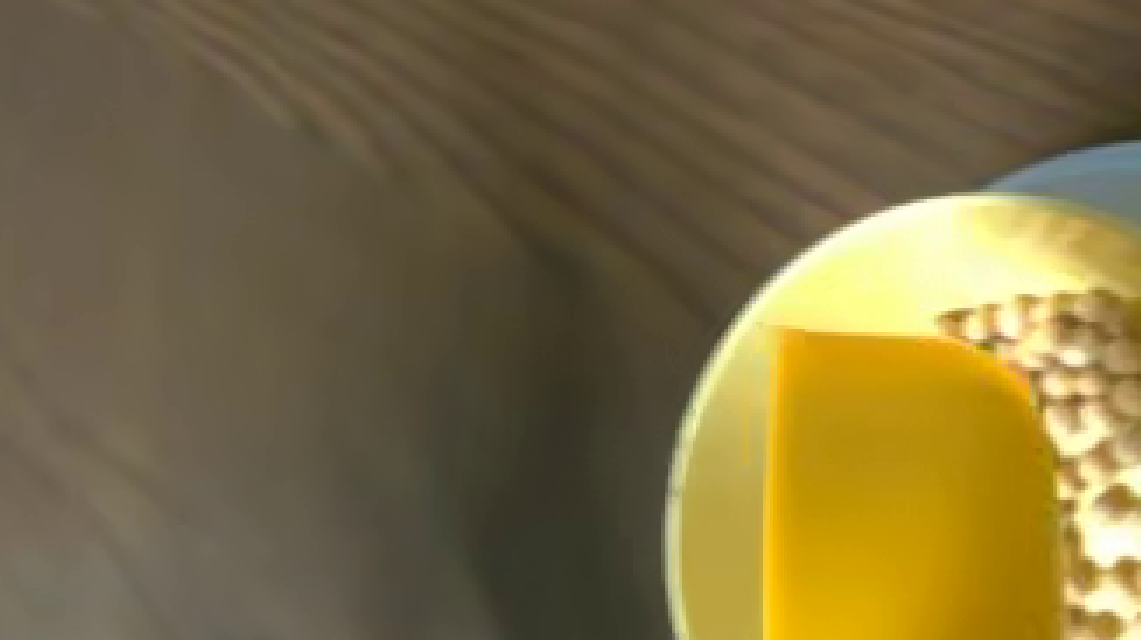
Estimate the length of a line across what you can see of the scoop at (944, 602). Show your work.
Actual span: about 3.1 cm
Opposite edges: (763, 600), (1057, 604)
Apparent span = sqrt((1057 - 763)^2 + (604 - 600)^2) = 294 px
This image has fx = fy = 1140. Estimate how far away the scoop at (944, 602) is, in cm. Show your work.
Depth = focal length * actual span / apparent span = 1140 * 3.1 / 294 = 12.0 cm
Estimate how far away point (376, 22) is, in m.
0.377
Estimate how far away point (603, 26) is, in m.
0.315
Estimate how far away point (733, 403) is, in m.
0.203
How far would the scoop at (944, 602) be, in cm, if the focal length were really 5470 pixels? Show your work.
Depth = focal length * actual span / apparent span = 5470 * 3.1 / 294 = 57.7 cm
